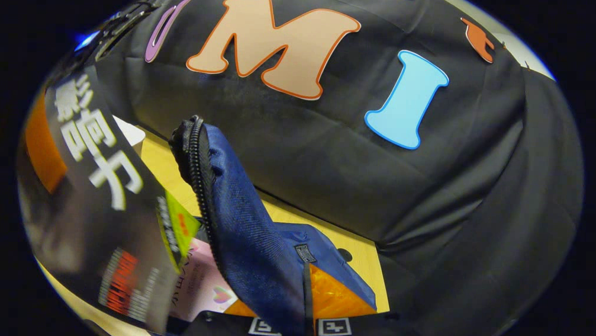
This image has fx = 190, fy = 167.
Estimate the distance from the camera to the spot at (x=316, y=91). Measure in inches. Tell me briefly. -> Maybe 16.6 in.
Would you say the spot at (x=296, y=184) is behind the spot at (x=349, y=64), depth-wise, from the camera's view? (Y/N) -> Y
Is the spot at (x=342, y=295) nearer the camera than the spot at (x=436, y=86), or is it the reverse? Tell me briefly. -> the spot at (x=342, y=295)
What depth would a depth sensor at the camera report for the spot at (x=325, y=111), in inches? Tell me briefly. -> 17.3 in from the camera.
